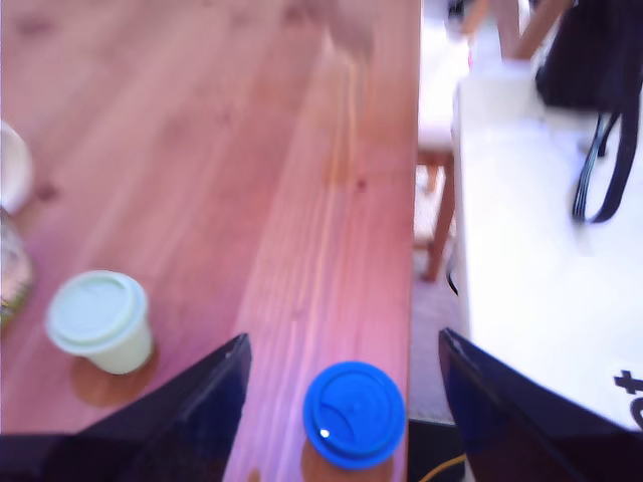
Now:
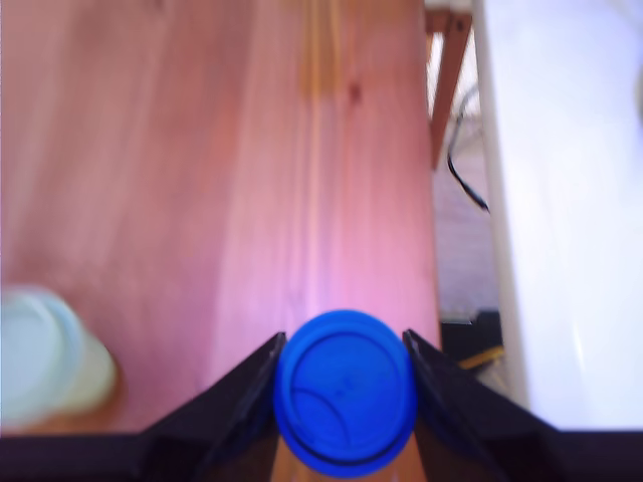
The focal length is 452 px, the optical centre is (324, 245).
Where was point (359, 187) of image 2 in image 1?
[356, 247]
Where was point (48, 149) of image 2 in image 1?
[132, 194]
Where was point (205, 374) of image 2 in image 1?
hidden
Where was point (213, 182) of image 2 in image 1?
[249, 231]
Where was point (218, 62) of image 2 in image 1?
[265, 153]
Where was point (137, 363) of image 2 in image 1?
[171, 348]
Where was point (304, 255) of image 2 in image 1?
[309, 289]
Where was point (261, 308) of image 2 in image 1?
[271, 322]
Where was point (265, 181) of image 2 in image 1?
[287, 235]
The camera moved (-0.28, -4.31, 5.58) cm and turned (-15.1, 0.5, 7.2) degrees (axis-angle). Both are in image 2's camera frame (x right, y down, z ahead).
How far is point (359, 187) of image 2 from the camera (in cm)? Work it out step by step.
In image 1: (356, 247)
Lens distortion: small
With the camera's turn undone = (356, 247) rotated by (15.1, -0.5, -7.2) degrees = (345, 122)
Shift in y = 122 − 187 = -65 px
Pixels from centre = 122 − 245 = -123 px
Depth = (focal length × move down − pixels from centre × move ahead) ÷ shift = (452 × (-4.31) − (-123) × 5.58) ÷ (-65) = (-1948.12 − (-686.34)) ÷ (-65) = -1261.78 ÷ (-65) = 19.4 cm
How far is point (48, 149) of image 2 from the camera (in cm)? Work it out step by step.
In image 1: (132, 194)
Lens distortion: small
With the camera's turn undone = (132, 194) rotated by (15.1, -0.5, -7.2) degrees = (103, 94)
Shift in x = 103 − 48 = 55 px
Pixels from centre = 103 − 324 = -221 px
Depth = (focal length × move right − pixels from centre × move ahead) ÷ shift = (452 × (-0.28) − (-221) × 5.58) ÷ 55 = (-126.56 − (-1233.18)) ÷ 55 = 1106.62 ÷ 55 = 20.1 cm
